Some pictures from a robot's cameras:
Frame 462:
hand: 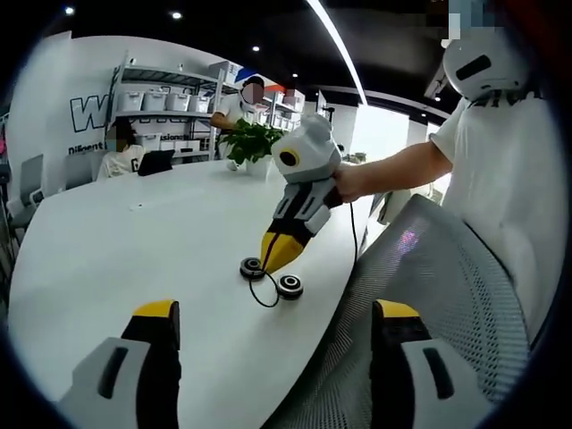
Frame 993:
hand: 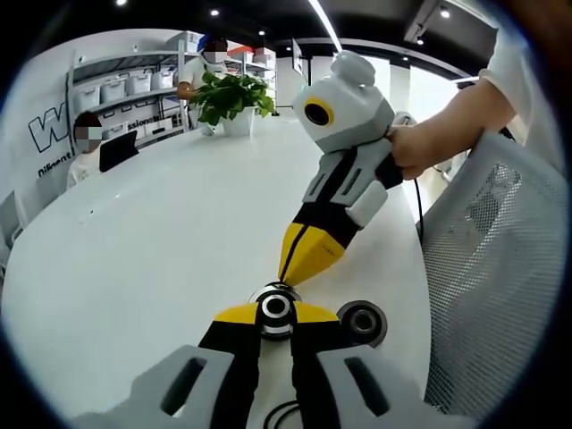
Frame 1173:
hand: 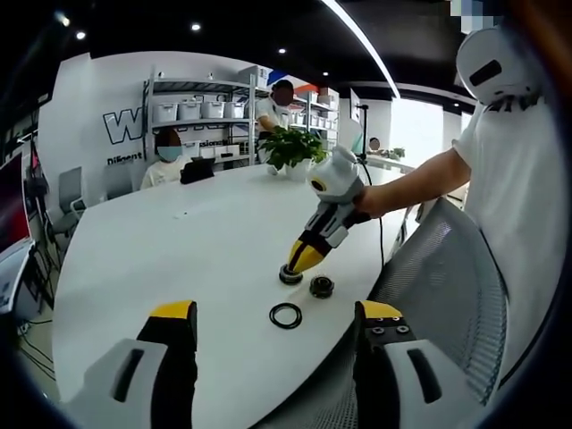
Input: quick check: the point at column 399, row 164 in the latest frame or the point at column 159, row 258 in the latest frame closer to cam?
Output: The point at column 159, row 258 in the latest frame.
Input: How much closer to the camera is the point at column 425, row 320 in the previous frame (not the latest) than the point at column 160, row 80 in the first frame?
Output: 1.58 m.
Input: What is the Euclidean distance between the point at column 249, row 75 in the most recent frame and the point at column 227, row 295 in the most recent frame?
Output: 3.21 m.
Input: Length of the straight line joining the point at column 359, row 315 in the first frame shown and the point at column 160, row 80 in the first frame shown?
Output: 3.12 m.
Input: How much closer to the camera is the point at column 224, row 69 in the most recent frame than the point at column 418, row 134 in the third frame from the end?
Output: 1.66 m.
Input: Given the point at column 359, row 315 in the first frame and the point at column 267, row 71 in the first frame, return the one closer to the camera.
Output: The point at column 359, row 315 in the first frame.
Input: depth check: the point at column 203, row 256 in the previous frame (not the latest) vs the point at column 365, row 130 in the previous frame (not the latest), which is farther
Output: The point at column 203, row 256 in the previous frame (not the latest).
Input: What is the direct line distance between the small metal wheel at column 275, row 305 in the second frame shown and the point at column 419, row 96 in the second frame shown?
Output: 6.06 m.
